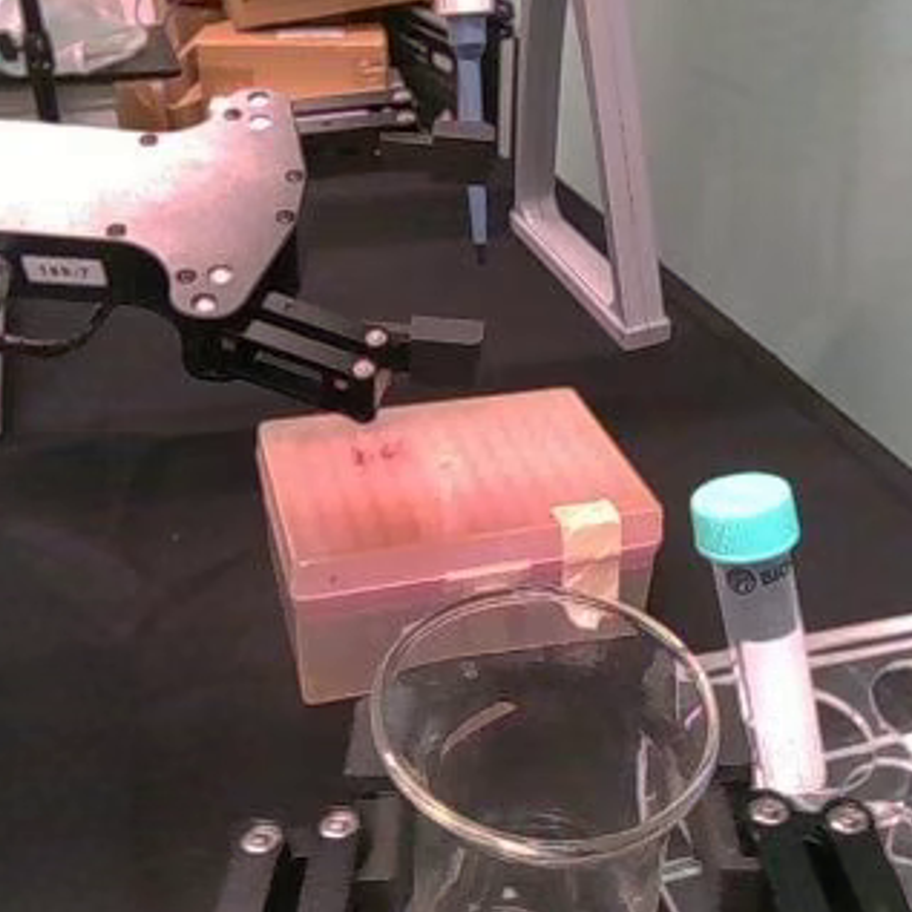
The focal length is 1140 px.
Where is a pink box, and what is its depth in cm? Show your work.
Pixel: (418, 510)
Edges: (278, 565), (648, 492)
Size in the image = √((648 - 278)² + (565 - 492)²) = 377 px
True size ≈ 11.7 cm
Distance = focal length · true size / size in the image = 1140 · 11.7 / 377 = 35.4 cm
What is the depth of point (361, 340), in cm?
27.4
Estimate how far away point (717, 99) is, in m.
1.260
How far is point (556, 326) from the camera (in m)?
0.578
